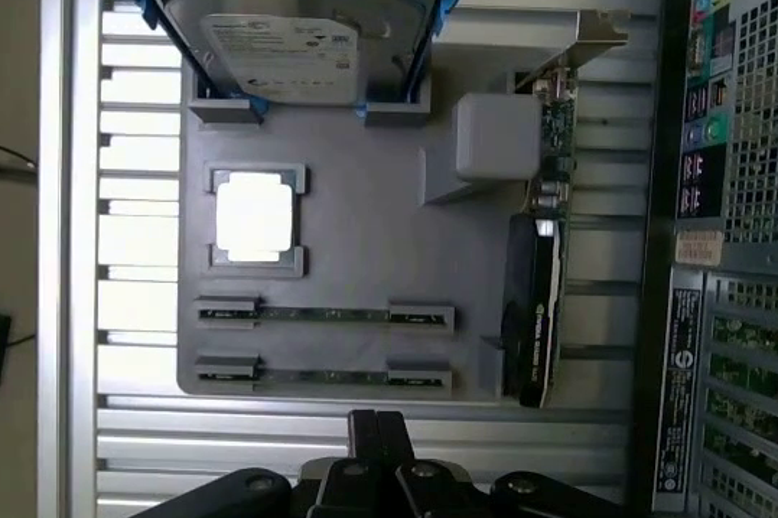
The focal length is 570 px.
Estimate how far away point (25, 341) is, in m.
1.220
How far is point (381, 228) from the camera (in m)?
0.331
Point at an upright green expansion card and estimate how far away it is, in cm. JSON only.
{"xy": [539, 290], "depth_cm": 25.9}
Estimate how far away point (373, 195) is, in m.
0.330
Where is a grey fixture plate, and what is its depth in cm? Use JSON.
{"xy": [348, 224], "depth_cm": 33.1}
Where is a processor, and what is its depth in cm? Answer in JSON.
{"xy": [257, 218], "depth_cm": 31.9}
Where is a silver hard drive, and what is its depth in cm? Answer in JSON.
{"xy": [292, 36], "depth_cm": 22.5}
